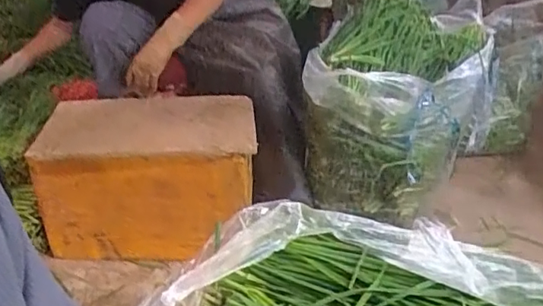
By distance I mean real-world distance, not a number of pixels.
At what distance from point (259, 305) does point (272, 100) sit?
87.5cm

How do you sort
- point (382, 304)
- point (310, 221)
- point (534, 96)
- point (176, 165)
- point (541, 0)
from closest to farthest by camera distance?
point (382, 304) → point (310, 221) → point (176, 165) → point (534, 96) → point (541, 0)

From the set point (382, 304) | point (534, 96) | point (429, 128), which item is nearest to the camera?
point (382, 304)

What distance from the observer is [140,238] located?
1.35 m

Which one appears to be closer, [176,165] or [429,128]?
[176,165]

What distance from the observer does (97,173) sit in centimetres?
125.8

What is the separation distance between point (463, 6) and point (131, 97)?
1.03m

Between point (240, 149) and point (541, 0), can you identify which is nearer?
point (240, 149)

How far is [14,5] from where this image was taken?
2133mm

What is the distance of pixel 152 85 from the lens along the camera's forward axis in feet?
4.69

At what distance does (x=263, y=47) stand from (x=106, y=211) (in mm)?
614

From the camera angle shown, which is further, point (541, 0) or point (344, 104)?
point (541, 0)

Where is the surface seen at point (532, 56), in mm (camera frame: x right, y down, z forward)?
(886, -326, 1874)

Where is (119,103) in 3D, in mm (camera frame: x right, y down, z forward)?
(-394, -129, 1427)

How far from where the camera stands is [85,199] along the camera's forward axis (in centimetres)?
130.7

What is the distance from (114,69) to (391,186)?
0.80 metres

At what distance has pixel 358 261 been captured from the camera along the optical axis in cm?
75.6

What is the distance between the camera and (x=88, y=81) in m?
1.98

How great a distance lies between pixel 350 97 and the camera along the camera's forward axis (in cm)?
121.8

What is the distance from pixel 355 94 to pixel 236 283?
0.59 m

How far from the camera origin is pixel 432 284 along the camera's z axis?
0.71 metres

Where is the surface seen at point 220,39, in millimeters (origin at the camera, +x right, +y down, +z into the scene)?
(-140, -312, 1528)

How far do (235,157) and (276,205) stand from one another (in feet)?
1.34
